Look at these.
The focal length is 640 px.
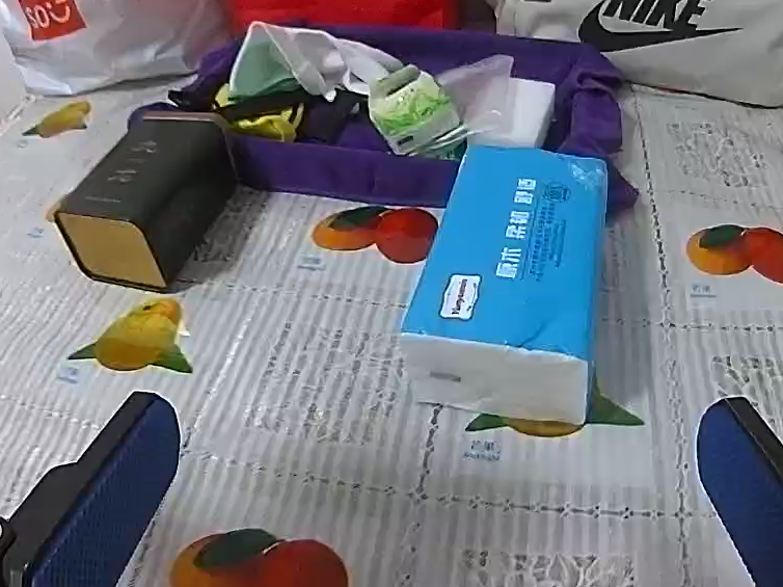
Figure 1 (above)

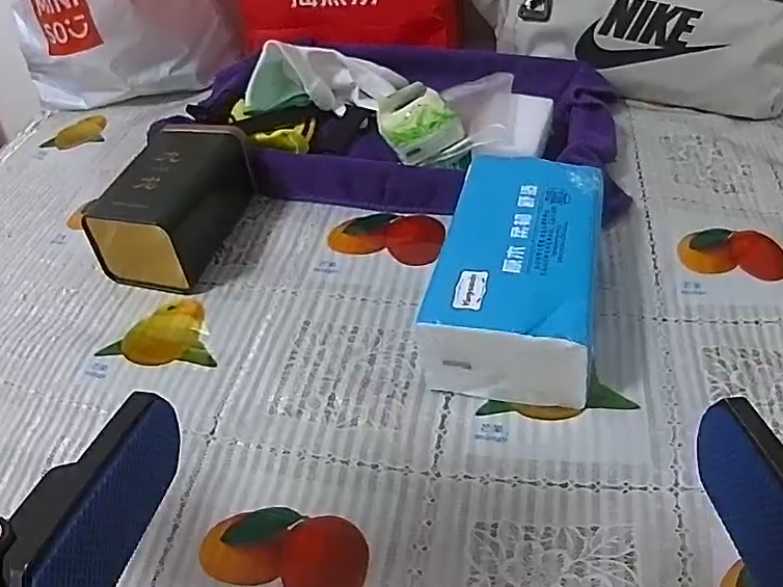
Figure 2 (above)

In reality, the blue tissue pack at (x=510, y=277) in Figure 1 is 0.086 m wide.
